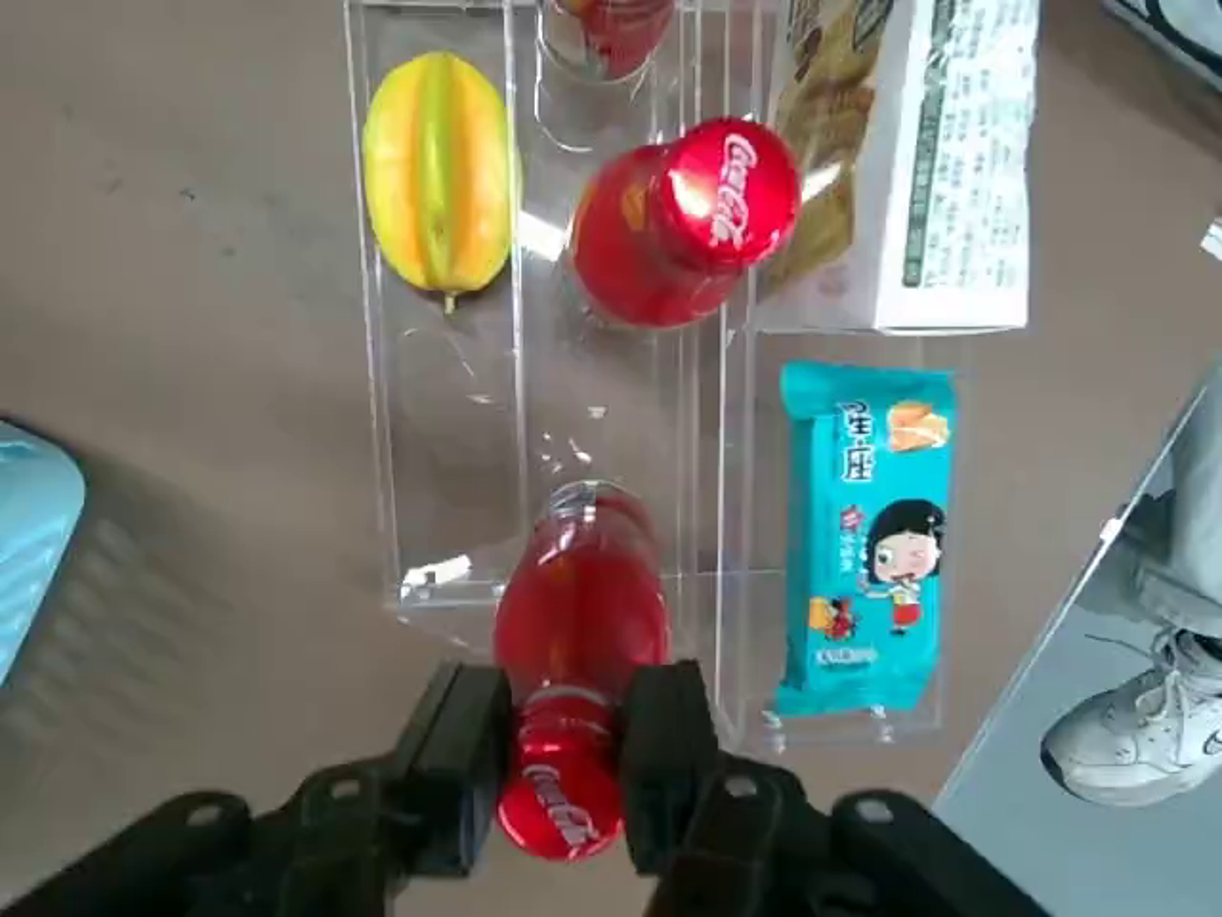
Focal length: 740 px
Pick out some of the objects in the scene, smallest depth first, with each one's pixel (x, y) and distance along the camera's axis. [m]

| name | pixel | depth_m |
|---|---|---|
| white snack box | [936, 235] | 0.158 |
| teal snack packet | [871, 449] | 0.231 |
| light blue plastic container | [41, 488] | 0.340 |
| clear plastic tray | [482, 411] | 0.400 |
| white sneaker | [1152, 738] | 0.723 |

